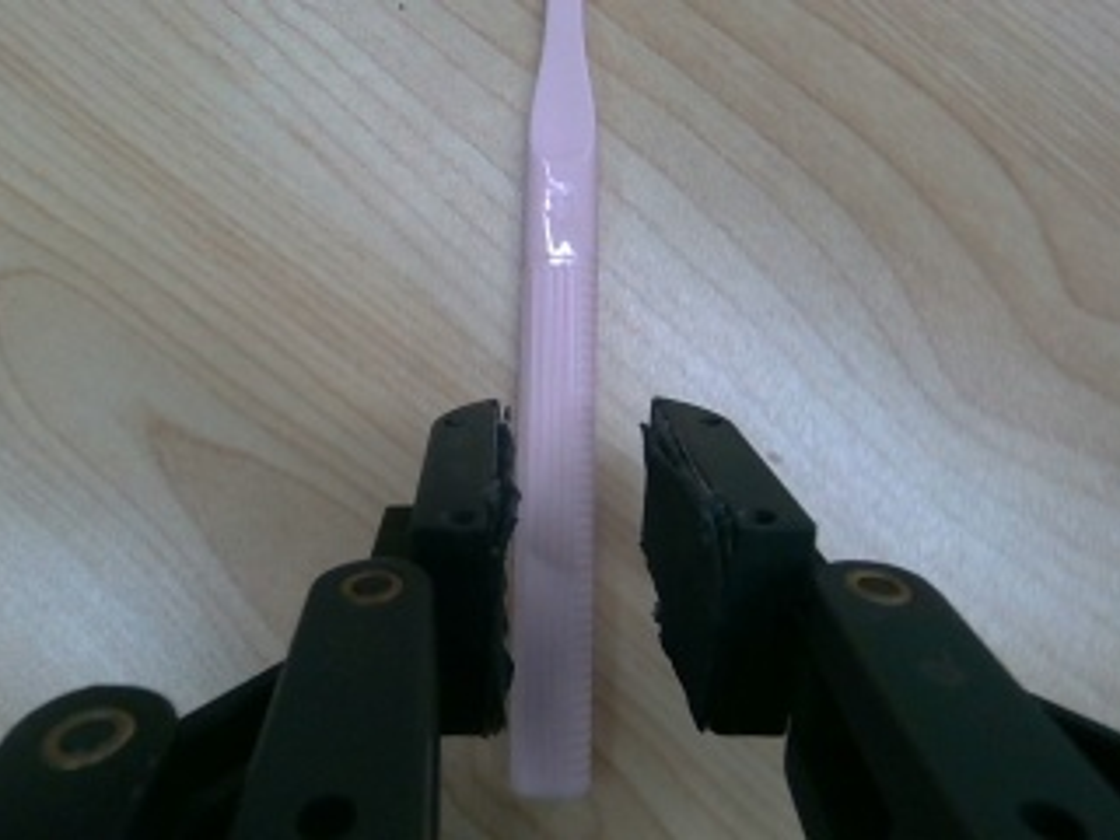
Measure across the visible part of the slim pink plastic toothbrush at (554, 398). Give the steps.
Real span ~ 1.2 cm
Endpoints: (518, 398), (592, 399)
Span in pixels = sqrt((592 - 518)**2 + (399 - 398)**2) = 74 px
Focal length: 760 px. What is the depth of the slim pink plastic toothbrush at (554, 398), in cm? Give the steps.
Depth = focal length * real span / span in pixels = 760 * 1.2 / 74 = 12.3 cm
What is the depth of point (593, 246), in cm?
13.2
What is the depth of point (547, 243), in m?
0.132
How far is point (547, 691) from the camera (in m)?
0.122
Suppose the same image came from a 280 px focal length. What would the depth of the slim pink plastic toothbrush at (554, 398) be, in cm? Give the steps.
Depth = focal length * real span / span in pixels = 280 * 1.2 / 74 = 4.5 cm
